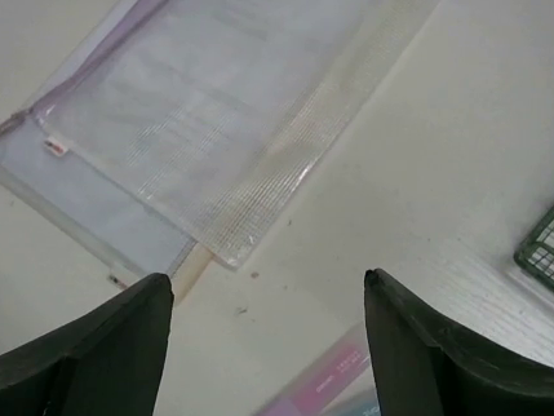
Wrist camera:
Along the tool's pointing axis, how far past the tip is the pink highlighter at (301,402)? 4.0 centimeters
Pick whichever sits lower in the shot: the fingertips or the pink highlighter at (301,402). The pink highlighter at (301,402)
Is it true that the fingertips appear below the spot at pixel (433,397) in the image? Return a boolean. False
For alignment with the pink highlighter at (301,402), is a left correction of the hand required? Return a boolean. False
